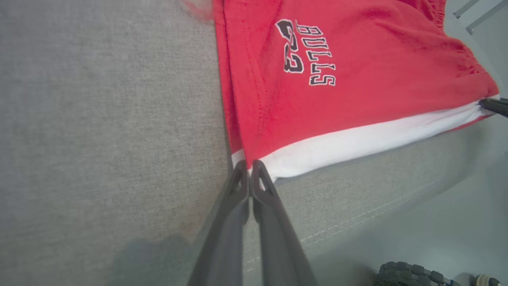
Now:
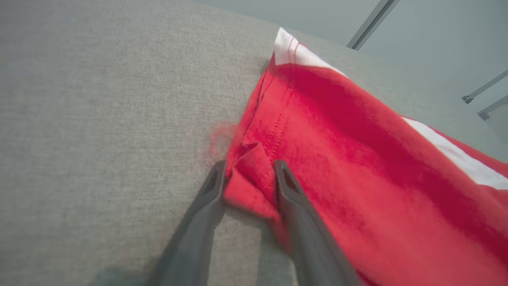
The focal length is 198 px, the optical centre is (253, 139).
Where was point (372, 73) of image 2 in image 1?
out of view
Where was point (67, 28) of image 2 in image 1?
out of view
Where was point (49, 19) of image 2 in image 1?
out of view
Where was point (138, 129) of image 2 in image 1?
out of view
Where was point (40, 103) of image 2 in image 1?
out of view
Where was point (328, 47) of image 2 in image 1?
out of view
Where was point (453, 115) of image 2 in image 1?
out of view
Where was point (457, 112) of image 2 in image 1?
out of view
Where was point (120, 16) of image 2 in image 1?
out of view
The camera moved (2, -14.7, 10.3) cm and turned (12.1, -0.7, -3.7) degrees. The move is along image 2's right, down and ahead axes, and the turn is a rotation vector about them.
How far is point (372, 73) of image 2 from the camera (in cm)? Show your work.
Same point in image 1: out of view, so can't triangulate
Estimated depth: about 28.6 cm
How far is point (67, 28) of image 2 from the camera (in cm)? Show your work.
Same point in image 1: out of view, so can't triangulate
Estimated depth: about 12.3 cm
